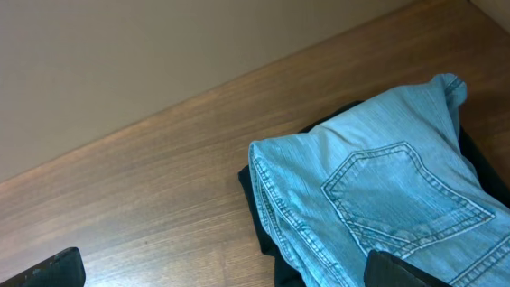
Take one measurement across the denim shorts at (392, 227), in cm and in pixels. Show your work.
Real size ~ 20.0 cm
Edge pixels: (292, 266), (486, 192)
Size in the image = sqrt((486 - 292)**2 + (266 - 192)**2) = 208 px
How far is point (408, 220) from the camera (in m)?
0.295
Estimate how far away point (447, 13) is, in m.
0.459
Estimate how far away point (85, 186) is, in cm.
54.6
